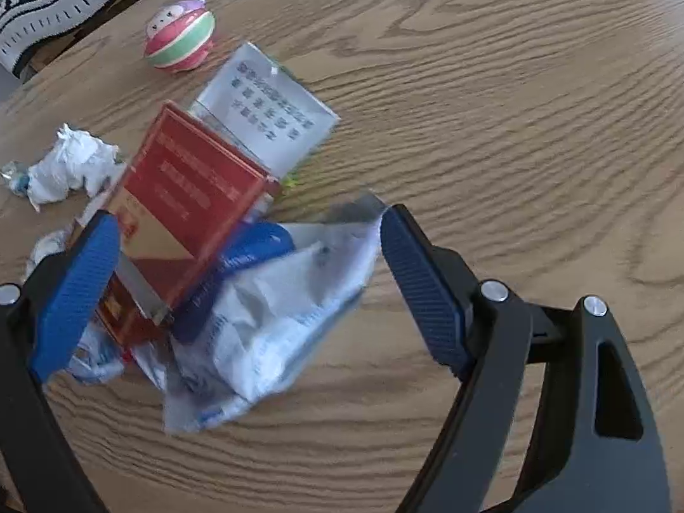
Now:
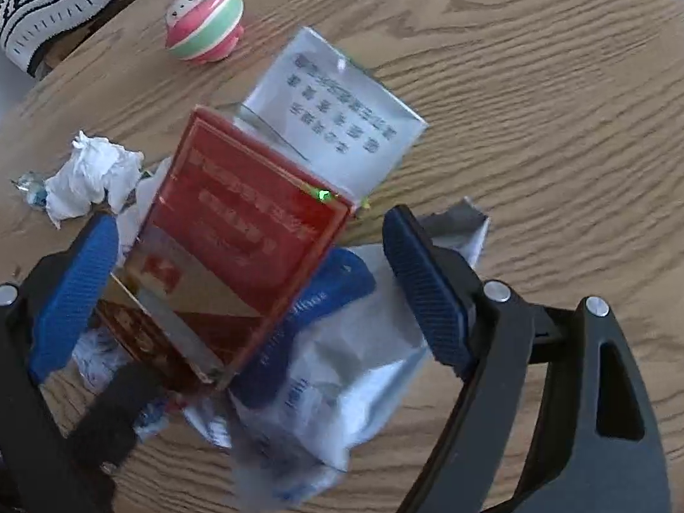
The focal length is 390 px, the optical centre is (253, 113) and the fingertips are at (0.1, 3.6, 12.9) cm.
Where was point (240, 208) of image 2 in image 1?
[189, 175]
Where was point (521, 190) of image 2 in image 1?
[429, 185]
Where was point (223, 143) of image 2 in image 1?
[183, 127]
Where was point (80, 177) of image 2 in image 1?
[61, 164]
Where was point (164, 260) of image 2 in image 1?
[127, 216]
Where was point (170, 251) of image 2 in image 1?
[132, 208]
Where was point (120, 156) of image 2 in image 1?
[98, 148]
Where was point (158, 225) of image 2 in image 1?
[127, 188]
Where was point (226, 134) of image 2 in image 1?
[186, 121]
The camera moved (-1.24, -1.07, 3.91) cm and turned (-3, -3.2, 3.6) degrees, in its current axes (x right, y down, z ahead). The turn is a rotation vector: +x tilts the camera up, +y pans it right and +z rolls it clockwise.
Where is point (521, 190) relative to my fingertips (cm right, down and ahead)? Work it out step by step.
Same point in image 1: (429, 185)
Lens distortion: too large to triangulate
Estimated depth ~ 12.5 cm
Right of the camera ~ 10.6 cm
Down from the camera ~ 3.0 cm
Offset = (right, down, depth) - fingertips = (10.6, 3.0, 12.5) - (0.1, 3.6, 12.9) = (10.5, -0.6, -0.4) cm
Would closing now pinch that exact spot? no
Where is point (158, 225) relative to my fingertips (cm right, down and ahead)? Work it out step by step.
Same point in image 1: (127, 188)
Lens distortion: small
Without the rotation = (127, 188) rotated by (3, 3.2, -3.6) degrees = (156, 173)
Disparity in y = 173 - 225 = -52 px
Pixels from centre = 173 - 113 = 60 px
Depth = (focal length * move down - pixels from centre * move ahead) / disparity = (390 * (-1.07) - 60 * 3.91) / (-52) = (-417.3 - 234.6) / (-52) = -651.9 / (-52) = 12.5 cm
Right of the camera ~ -3.2 cm
Down from the camera ~ 3.8 cm
Offset = (right, down, depth) - fingertips = (-3.2, 3.8, 12.5) - (0.1, 3.6, 12.9) = (-3.3, 0.2, -0.4) cm
Would closing now pinch that exact spot? maybe
